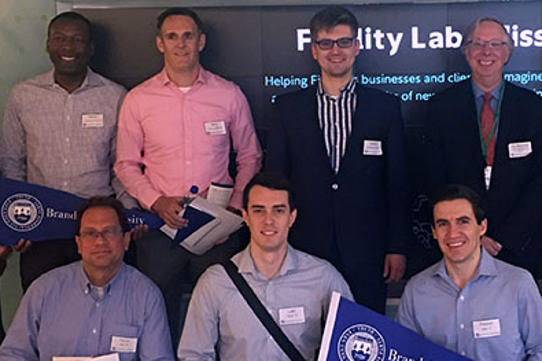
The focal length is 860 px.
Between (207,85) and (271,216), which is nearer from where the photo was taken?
(271,216)

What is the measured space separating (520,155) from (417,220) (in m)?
0.70

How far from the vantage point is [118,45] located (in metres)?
4.46

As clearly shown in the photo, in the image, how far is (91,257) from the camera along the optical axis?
333 centimetres

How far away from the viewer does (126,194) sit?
411cm

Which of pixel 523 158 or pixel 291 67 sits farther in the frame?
pixel 291 67

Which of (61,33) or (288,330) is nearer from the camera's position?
(288,330)

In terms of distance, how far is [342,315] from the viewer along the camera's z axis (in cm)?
298

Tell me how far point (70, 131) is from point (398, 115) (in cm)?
153

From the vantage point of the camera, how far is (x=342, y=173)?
370cm

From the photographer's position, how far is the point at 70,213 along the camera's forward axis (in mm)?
3861

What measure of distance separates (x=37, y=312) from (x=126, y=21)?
1.65m

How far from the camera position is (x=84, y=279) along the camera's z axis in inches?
134

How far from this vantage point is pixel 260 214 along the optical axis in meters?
3.14

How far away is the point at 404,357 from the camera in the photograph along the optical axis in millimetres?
2946

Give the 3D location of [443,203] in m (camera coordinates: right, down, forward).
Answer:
(0.63, 0.08, 3.07)

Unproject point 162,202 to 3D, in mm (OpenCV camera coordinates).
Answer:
(-476, 100, 3902)

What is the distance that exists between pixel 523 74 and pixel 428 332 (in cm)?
159

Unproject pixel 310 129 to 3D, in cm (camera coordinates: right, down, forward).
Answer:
(18, -22, 373)

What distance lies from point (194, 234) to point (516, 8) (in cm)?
187

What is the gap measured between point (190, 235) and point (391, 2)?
149cm
